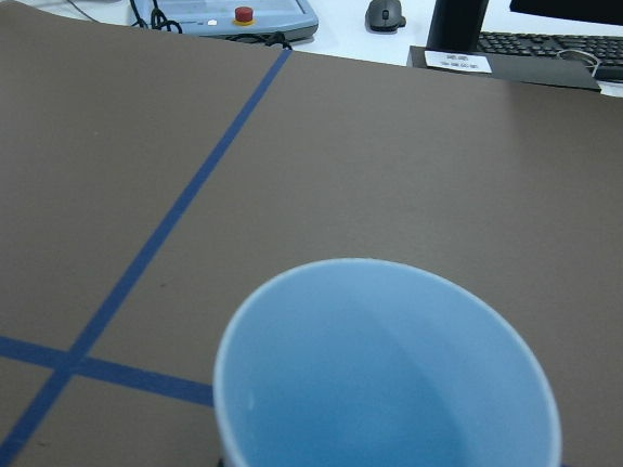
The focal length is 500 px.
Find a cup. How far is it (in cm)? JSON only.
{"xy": [388, 374], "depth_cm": 17.0}
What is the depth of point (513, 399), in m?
0.143
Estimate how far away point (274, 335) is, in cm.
15.6
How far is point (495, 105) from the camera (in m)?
0.483
